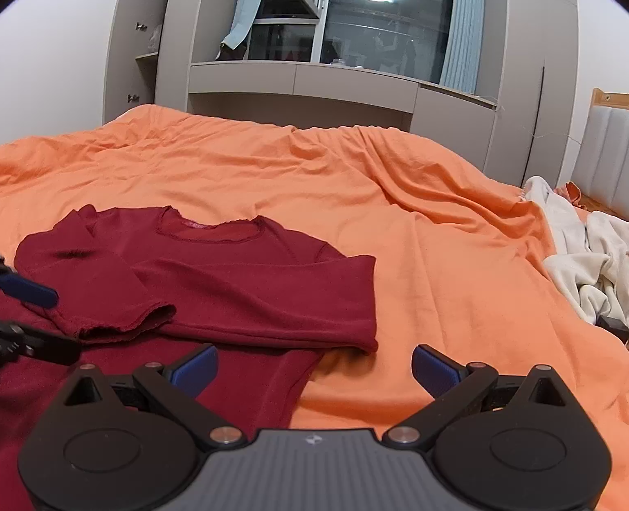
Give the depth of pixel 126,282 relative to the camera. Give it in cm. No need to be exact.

The depth is 26 cm.

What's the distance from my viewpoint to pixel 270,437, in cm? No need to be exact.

Looks like 5 cm.

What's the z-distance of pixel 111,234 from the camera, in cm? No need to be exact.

About 36 cm from the camera.

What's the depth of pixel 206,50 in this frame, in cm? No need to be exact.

The depth is 160 cm.

